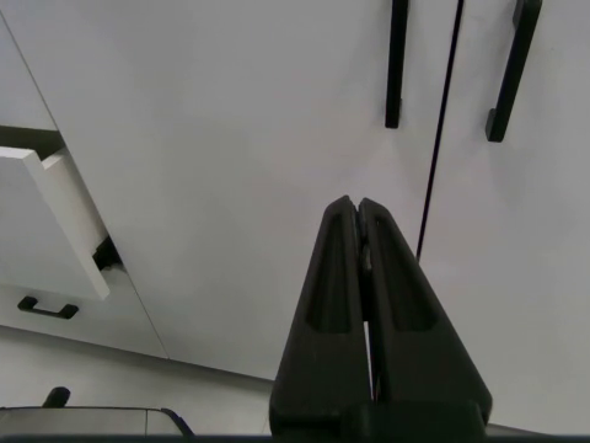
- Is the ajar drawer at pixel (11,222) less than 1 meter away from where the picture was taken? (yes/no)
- yes
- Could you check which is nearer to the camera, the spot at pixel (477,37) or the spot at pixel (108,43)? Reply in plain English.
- The spot at pixel (477,37) is closer to the camera.
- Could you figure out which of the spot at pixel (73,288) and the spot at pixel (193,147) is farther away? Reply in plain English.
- The spot at pixel (73,288) is the more distant one.
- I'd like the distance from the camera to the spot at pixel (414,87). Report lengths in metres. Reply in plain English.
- About 0.294 meters.
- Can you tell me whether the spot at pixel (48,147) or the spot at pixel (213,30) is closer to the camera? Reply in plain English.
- The nearer one is the spot at pixel (213,30).
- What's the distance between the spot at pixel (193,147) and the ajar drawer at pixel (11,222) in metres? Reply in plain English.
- About 0.264 meters.
